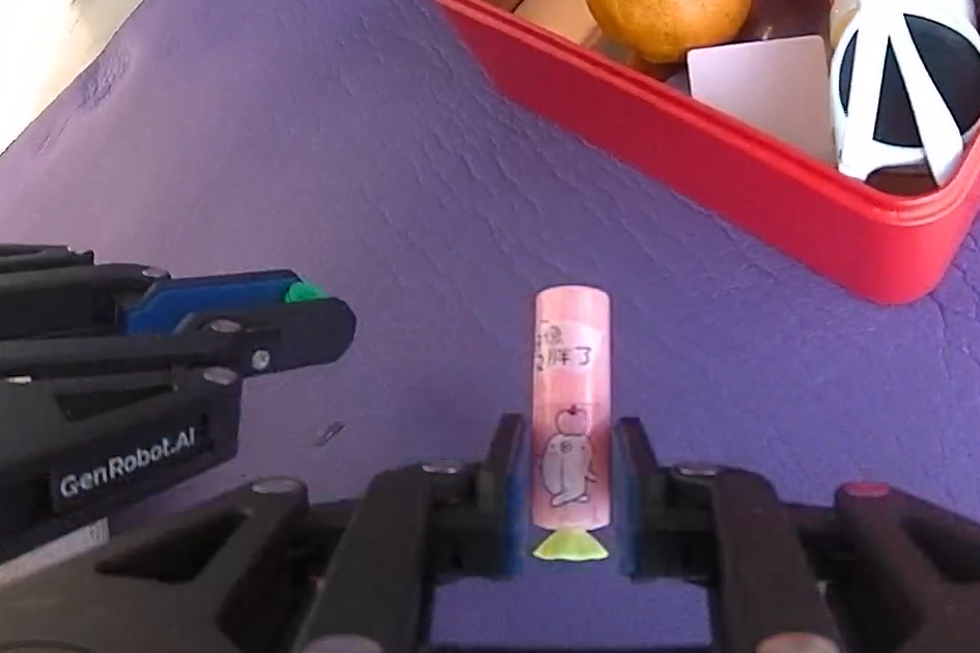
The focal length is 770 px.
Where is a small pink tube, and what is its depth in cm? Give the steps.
Pixel: (576, 315)
Opposite edges: (532, 409), (611, 409)
Span in the image = 611 − 532 = 79 px
Actual span ≈ 1.4 cm
Distance from the camera = focal length × actual span / span in the image = 770 × 1.4 / 79 = 13.6 cm
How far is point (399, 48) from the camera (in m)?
0.313
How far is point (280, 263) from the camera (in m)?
0.290
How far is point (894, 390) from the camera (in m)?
0.199
